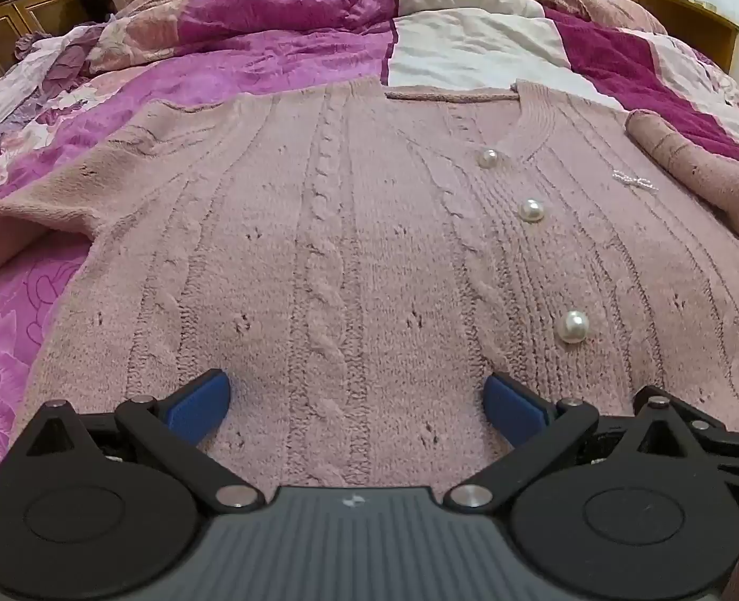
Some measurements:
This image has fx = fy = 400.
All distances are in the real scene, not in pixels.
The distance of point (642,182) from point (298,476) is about 287 millimeters.
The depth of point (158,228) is 189 millimeters.
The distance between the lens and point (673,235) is 182 millimeters.
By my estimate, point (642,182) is 231 millimeters from the camera.
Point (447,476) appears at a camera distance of 118 millimeters.
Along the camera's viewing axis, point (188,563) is 44 millimeters out.
